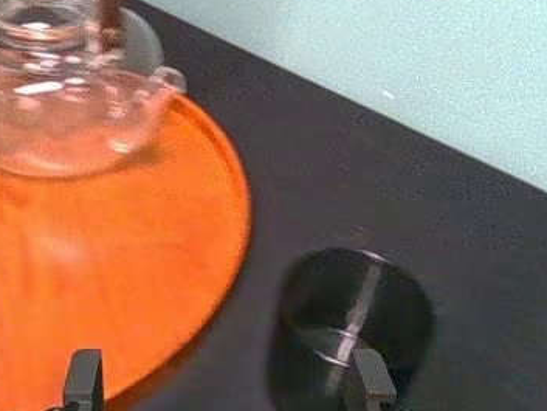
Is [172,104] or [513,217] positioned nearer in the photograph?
[513,217]

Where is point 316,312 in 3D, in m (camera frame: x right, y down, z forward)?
(0.021, 0.053, 0.310)

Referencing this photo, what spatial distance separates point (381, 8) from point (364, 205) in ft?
0.515

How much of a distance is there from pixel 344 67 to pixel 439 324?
0.796ft

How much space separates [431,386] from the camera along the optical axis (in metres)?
0.303

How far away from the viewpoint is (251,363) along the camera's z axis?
0.298 metres

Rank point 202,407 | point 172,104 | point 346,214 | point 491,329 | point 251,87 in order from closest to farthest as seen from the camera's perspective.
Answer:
point 202,407, point 491,329, point 346,214, point 172,104, point 251,87

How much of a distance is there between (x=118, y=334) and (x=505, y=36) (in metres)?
0.308

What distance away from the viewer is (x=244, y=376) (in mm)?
292

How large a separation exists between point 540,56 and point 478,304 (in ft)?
0.558

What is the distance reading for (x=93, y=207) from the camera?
361 millimetres

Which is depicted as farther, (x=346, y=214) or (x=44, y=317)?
(x=346, y=214)

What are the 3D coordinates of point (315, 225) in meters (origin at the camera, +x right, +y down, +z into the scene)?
(0.025, 0.012, 0.379)

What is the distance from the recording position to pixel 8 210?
0.350m

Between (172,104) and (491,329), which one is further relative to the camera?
(172,104)

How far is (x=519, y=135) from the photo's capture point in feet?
1.431

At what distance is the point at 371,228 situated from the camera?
38.3cm

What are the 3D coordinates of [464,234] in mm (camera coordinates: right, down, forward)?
(116, 18, 390)

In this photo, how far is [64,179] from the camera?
1.238 ft

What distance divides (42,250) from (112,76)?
10.8cm

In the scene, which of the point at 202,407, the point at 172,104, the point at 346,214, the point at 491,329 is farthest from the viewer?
the point at 172,104

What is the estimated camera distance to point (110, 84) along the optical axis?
0.347m

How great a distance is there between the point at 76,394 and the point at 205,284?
0.552ft
